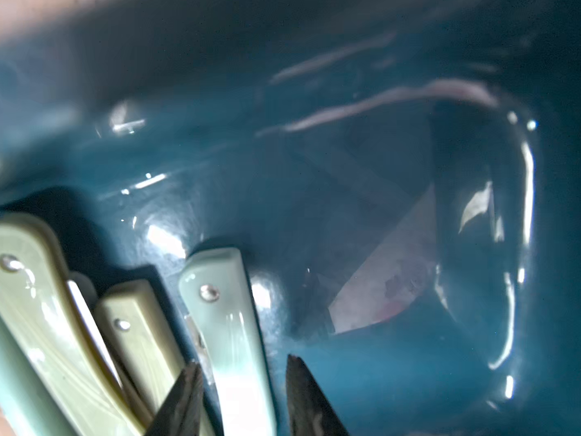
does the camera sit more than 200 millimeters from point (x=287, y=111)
No

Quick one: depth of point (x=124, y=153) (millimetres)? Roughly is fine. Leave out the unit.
77

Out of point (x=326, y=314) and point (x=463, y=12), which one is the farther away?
point (x=326, y=314)

